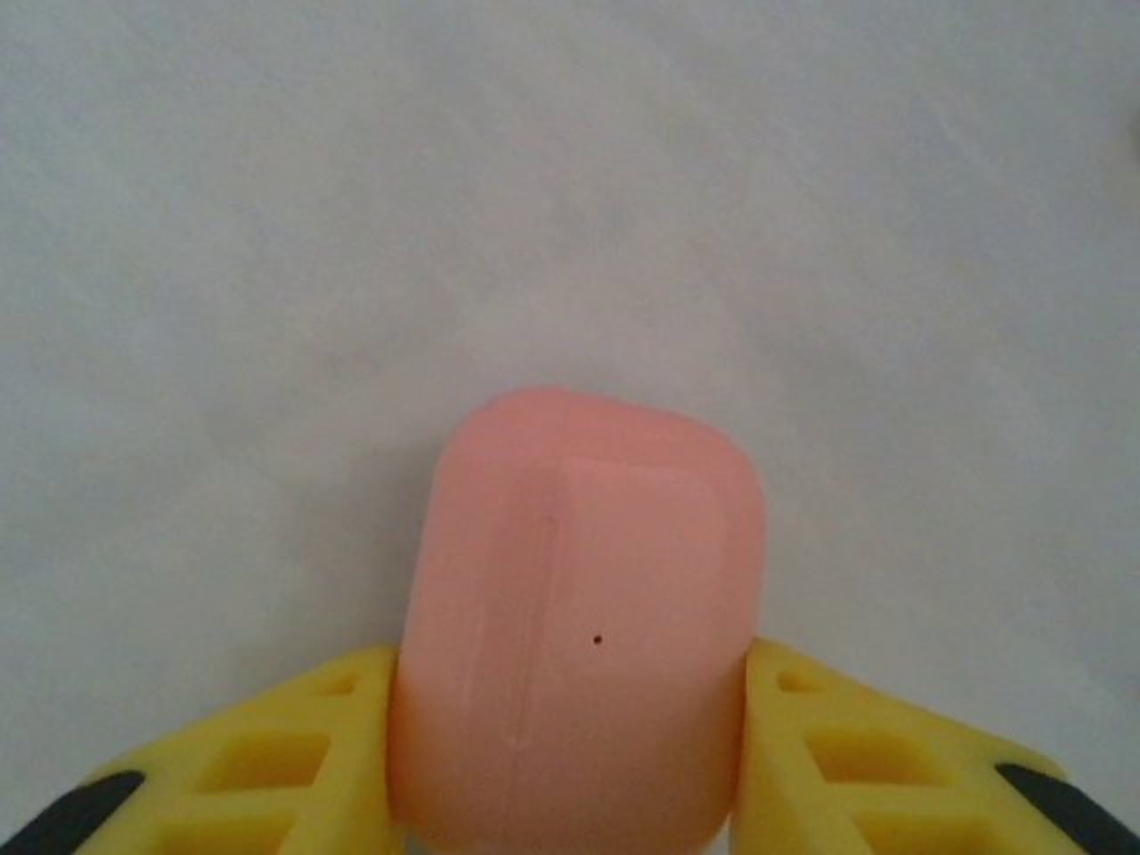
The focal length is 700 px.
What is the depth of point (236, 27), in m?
0.10
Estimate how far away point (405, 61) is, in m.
0.11
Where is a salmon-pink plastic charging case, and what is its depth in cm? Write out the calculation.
Location: (567, 693)
Opposite edges: (410, 609), (748, 650)
Size in the image = √((748 − 410)² + (650 − 609)²) = 340 px
Physical size ≈ 4.0 cm
Depth = focal length × physical size / size in the image = 700 × 4.0 / 340 = 8.2 cm
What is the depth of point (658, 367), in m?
0.11
